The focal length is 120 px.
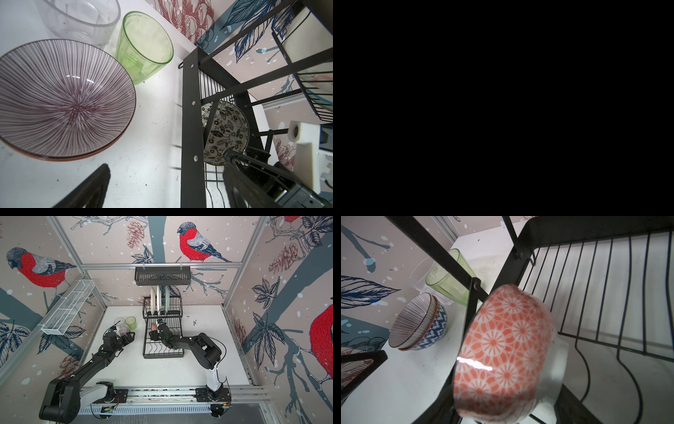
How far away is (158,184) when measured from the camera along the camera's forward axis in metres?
0.20

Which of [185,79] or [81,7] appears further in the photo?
[185,79]

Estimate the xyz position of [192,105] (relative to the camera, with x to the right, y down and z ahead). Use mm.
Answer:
(54, 7, 235)

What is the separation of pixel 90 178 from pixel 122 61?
0.458ft

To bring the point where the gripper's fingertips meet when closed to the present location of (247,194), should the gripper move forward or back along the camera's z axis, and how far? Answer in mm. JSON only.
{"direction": "back", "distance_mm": 28}

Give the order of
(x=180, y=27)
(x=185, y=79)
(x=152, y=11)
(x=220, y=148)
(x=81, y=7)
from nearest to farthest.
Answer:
(x=81, y=7), (x=220, y=148), (x=185, y=79), (x=152, y=11), (x=180, y=27)

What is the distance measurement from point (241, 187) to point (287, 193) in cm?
12.7

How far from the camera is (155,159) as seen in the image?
21.0 centimetres

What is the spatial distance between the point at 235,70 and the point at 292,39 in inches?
17.17

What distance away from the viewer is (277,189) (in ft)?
0.48

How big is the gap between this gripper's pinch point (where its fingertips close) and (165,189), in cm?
14.3

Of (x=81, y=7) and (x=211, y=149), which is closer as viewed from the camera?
(x=81, y=7)

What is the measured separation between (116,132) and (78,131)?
0.164 ft

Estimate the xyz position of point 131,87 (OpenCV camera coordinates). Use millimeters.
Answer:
(-44, -17, 147)

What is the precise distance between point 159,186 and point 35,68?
218 mm

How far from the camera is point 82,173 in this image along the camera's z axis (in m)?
0.15

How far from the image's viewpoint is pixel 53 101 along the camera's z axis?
0.13 m

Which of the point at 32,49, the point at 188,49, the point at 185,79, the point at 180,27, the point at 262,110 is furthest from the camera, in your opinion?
the point at 262,110

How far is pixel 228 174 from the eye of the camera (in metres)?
0.09

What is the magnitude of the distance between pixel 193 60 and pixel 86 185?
27.9 centimetres

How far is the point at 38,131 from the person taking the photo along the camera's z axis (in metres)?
0.11

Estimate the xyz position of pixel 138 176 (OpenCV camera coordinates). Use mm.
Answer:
(-43, 111, 185)

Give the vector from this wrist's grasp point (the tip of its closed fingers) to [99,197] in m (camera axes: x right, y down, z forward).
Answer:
(-0.045, 0.012, -0.012)

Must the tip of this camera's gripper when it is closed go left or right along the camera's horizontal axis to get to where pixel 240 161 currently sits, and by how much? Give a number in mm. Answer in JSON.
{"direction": "right", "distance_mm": 111}

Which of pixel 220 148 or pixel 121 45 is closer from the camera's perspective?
pixel 121 45

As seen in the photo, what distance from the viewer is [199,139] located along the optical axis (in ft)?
0.64

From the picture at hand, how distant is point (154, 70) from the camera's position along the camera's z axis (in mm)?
177
